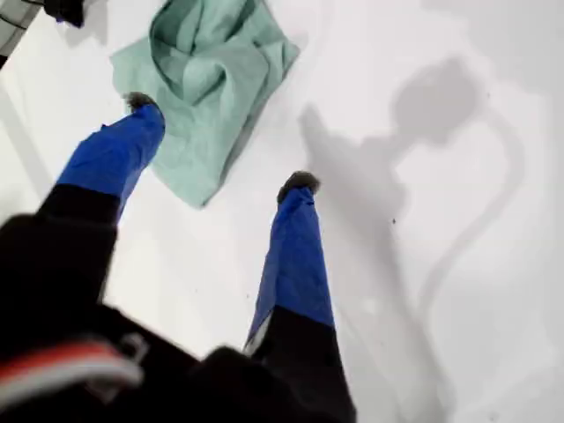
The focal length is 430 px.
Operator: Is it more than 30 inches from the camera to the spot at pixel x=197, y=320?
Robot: No.
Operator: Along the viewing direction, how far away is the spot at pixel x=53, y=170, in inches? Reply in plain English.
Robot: The spot at pixel x=53, y=170 sits 18.5 inches from the camera.
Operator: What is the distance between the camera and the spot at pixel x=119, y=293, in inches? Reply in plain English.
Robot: The camera sees the spot at pixel x=119, y=293 at a depth of 17.3 inches.
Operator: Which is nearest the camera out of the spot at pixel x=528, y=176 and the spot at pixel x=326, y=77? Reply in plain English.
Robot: Of the two, the spot at pixel x=528, y=176 and the spot at pixel x=326, y=77, the one nearest the camera is the spot at pixel x=528, y=176.
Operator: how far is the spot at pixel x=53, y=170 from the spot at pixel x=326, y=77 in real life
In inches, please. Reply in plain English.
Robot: Taking depth into account, the spot at pixel x=326, y=77 and the spot at pixel x=53, y=170 are 12.2 inches apart.
